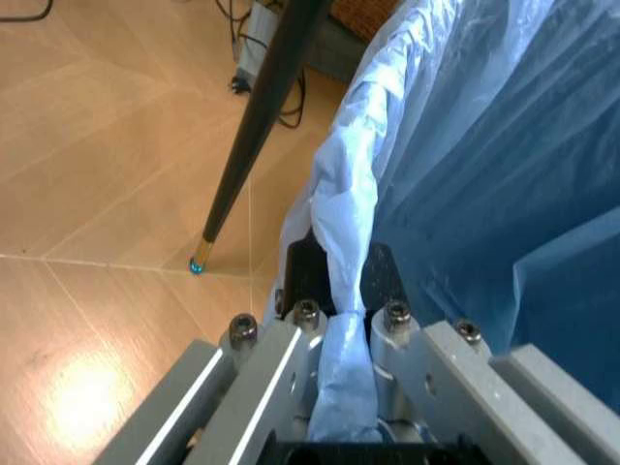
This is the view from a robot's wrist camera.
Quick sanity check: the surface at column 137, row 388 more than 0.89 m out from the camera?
No.
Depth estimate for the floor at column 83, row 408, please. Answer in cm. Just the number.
53.0
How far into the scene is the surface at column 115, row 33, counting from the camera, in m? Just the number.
0.799
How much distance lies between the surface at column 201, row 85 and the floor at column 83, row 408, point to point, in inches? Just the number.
24.9
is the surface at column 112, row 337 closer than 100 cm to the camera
Yes.
